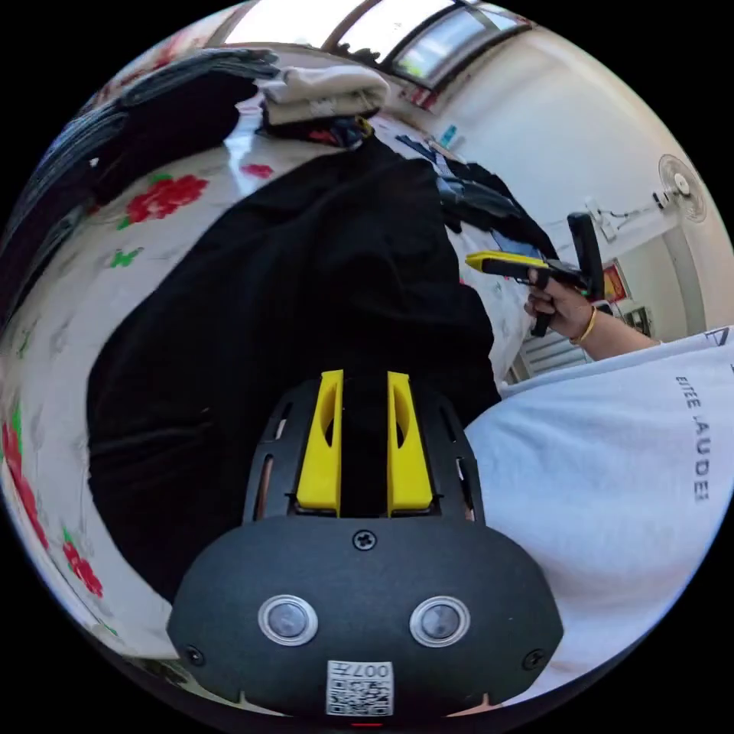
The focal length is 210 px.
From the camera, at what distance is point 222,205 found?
0.455 feet
